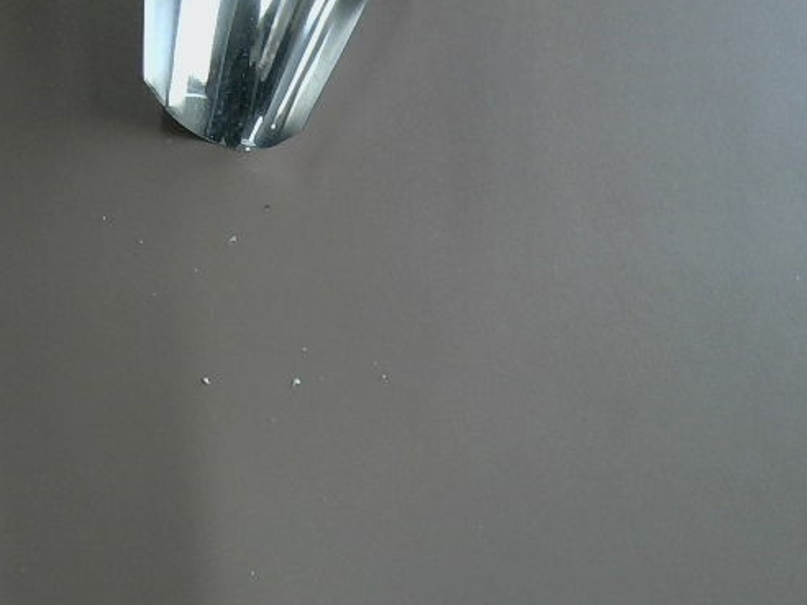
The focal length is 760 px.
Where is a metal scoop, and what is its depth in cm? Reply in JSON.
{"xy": [256, 25], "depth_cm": 30.6}
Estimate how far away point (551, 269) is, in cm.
33.0
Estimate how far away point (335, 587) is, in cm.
33.8
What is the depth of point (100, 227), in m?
0.330
